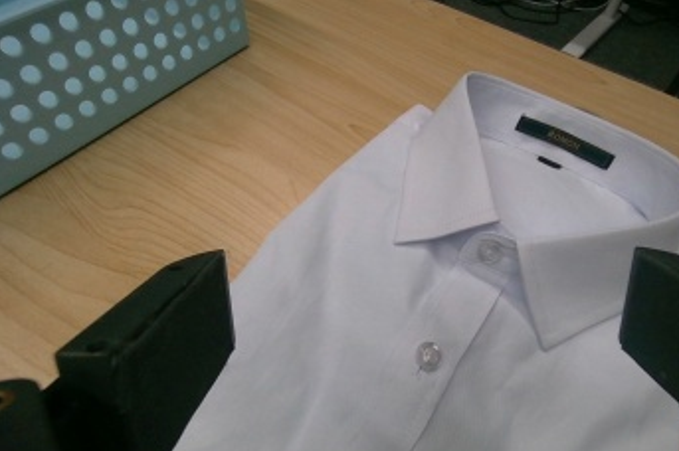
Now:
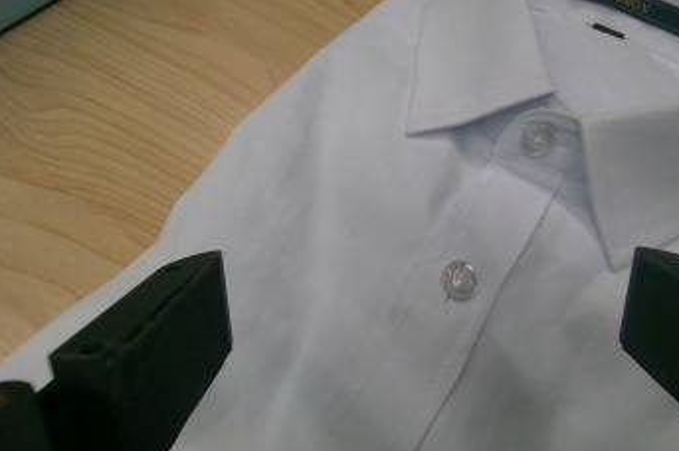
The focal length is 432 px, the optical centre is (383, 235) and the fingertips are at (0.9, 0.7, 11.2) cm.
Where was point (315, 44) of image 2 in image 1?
[329, 161]
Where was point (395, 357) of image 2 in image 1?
[380, 412]
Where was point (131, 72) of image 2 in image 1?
[184, 179]
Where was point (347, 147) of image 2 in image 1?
[350, 251]
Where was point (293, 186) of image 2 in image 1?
[310, 281]
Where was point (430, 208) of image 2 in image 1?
[410, 301]
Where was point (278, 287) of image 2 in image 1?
[297, 357]
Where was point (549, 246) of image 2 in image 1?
[496, 331]
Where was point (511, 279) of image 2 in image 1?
[467, 356]
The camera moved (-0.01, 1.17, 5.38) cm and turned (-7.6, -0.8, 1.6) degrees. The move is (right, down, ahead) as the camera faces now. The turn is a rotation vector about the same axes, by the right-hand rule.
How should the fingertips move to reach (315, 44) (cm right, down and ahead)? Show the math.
Match in image 1: (329, 161)
Lens distortion: small
Without the rotation = (329, 161) rotated by (7.6, 0.8, -1.6) degrees = (331, 102)
Parallax in y = 102 - 44 = 58 px
Pixels from centre = 102 - 235 = -133 px
Depth = (focal length * move down - pixels from centre * move ahead) / parallax = (432 * 1.17 - (-133) * 5.38) / 58 = (505.44 - (-715.54)) / 58 = 1220.98 / 58 = 21.1 cm
Right of the camera = (x - centre x) * depth / focal length = (315 - 383) * 21.1 / 432 = -3.3 cm
Down from the camera = (y - centre y) * depth / focal length = (44 - 235) * 21.1 / 432 = -9.3 cm
Offset = (right, down, depth) - fingertips = (-3.3, -9.3, 21.1) - (0.9, 0.7, 11.2) = (-4.2, -10.0, 9.9) cm
Between the fingers? no
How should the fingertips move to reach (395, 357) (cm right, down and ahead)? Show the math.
Match in image 1: (380, 412)
Lens distortion: small
Without the rotation = (380, 412) rotated by (7.6, 0.8, -1.6) degrees = (390, 348)
Parallax in y = 348 - 357 = -9 px, too small to triangulate
Depth by eye ~ 11.6 cm
Right of the camera = (x - centre x) * depth / focal length = (395 - 383) * 11.6 / 432 = 0.3 cm
Down from the camera = (y - centre y) * depth / focal length = (357 - 235) * 11.6 / 432 = 3.3 cm
Offset = (right, down, depth) - fingertips = (0.3, 3.3, 11.6) - (0.9, 0.7, 11.2) = (-0.6, 2.6, 0.4) cm
Between the fingers? no
